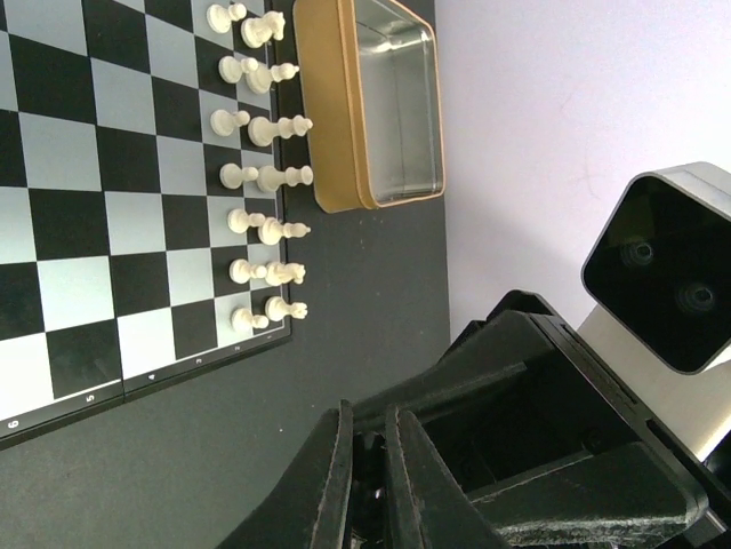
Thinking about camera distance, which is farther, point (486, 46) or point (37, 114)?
point (486, 46)

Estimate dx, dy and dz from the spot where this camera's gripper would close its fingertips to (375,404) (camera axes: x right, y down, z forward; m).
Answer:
(0.001, -0.002, 0.014)

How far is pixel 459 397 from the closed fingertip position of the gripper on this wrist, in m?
0.03

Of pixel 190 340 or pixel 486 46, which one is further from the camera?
pixel 486 46

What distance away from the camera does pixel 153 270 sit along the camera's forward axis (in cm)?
24.3

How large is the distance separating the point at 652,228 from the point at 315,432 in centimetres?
9.9

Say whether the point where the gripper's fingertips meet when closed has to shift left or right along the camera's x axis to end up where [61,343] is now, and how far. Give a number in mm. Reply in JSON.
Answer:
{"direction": "left", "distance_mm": 141}

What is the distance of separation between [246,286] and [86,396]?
0.382 feet

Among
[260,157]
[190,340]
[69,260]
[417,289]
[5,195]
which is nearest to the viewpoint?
[5,195]

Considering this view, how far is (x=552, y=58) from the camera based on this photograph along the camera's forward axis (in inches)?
25.07

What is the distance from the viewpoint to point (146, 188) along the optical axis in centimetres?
23.8

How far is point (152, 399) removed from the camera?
26.0cm

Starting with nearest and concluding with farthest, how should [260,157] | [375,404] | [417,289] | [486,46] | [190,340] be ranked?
[375,404] < [190,340] < [260,157] < [417,289] < [486,46]

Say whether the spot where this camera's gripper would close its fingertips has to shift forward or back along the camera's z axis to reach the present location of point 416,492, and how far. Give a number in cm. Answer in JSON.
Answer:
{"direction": "back", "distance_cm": 3.4}

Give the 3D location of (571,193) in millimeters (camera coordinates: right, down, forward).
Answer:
(299, -122, 654)

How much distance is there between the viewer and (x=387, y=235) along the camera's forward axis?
1.708ft

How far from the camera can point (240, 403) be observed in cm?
32.1

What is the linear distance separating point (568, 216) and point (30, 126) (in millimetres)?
646

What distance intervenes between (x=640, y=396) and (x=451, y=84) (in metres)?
0.67

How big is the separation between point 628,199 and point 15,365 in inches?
9.28

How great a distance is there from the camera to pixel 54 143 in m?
0.20

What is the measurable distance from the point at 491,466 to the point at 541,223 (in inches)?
23.27

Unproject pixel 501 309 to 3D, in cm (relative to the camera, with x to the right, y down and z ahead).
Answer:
(5.1, 1.2, 17.0)

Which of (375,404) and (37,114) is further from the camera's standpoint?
(37,114)

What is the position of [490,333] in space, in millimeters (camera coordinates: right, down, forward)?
(37, 17, 135)

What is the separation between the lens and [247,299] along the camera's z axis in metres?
0.30

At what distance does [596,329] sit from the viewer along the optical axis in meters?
0.15
